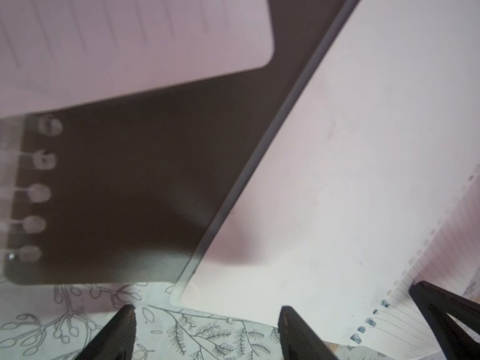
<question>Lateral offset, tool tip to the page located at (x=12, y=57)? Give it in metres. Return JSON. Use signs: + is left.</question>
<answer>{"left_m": 0.057}</answer>
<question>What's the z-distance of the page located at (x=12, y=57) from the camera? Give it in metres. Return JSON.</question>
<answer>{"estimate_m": 0.060}</answer>
